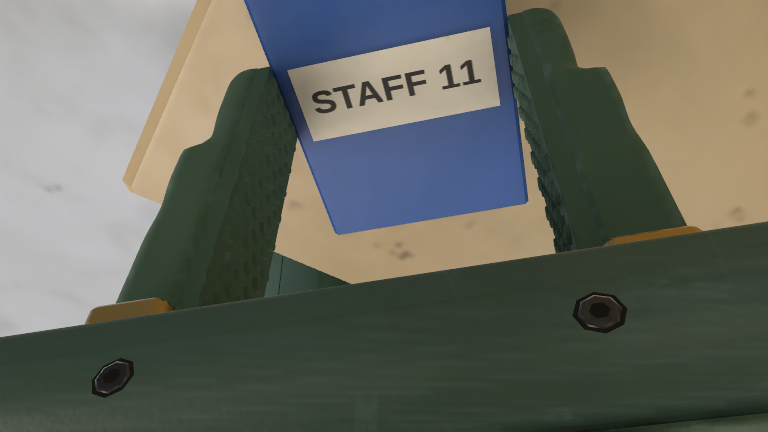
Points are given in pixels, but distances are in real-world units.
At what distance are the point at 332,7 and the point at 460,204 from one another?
6.3 cm

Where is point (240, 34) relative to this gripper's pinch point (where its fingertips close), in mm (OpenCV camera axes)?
(-46, -23, 43)

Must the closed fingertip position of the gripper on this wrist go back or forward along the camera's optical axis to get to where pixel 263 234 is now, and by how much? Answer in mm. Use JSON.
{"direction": "back", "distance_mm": 26}

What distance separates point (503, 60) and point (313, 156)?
0.052m

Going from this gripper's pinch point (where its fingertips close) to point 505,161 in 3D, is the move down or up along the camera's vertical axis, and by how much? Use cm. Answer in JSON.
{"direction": "down", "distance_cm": 1.9}

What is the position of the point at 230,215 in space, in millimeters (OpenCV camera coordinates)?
(-27, 0, 110)

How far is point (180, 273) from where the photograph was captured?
0.320ft

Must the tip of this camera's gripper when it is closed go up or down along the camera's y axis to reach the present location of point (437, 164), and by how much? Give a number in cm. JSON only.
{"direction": "down", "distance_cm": 1.9}

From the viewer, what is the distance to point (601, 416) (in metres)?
0.052

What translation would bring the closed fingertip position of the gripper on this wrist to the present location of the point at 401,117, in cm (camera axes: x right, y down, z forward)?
(0.2, 0.9, 0.3)

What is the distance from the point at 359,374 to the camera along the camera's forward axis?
0.060m

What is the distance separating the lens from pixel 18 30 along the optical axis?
1.135m

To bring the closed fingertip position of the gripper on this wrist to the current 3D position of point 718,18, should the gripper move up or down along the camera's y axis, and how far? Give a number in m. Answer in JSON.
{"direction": "up", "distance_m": 0.026}

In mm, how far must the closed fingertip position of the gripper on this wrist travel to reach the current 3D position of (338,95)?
14

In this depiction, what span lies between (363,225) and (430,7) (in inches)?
2.53

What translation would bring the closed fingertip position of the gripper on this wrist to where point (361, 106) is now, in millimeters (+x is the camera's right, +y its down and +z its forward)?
(-8, 6, 1)

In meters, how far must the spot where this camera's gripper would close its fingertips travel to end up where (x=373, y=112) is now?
0.009

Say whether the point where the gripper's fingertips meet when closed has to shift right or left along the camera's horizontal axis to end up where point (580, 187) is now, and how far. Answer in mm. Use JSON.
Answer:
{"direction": "right", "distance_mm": 26}

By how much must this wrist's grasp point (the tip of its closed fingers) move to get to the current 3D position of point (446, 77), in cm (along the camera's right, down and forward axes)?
(1.2, 0.1, -0.4)

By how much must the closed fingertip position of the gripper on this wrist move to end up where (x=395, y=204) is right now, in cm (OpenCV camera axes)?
(0.0, 2.9, 2.1)
